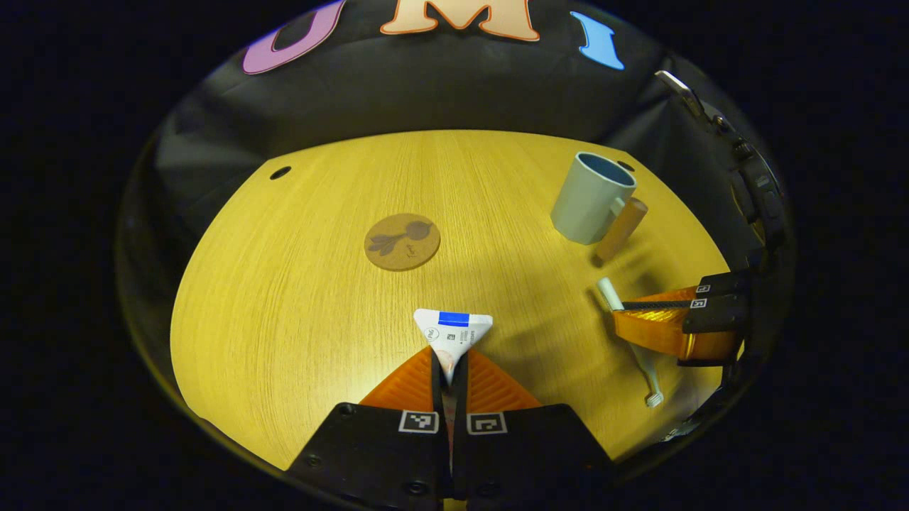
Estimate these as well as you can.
In the horizontal range covered by the cup located at 589,198 and the white toothpaste tube located at 452,331, is the white toothpaste tube located at 452,331 at the right or left end? left
Cutting away the image from the bottom up, is the cup located at 589,198 gone before the white toothpaste tube located at 452,331? no
Sweeping the white toothpaste tube located at 452,331 away from the cup located at 589,198 means moving it which way in the image, right or left? left
